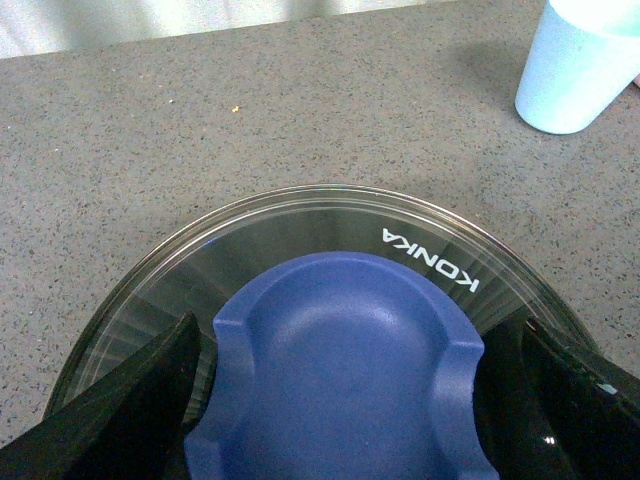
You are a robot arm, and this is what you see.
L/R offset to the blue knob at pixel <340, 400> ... left 5 millimeters
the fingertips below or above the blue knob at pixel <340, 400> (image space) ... above
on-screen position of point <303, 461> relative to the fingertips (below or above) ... below
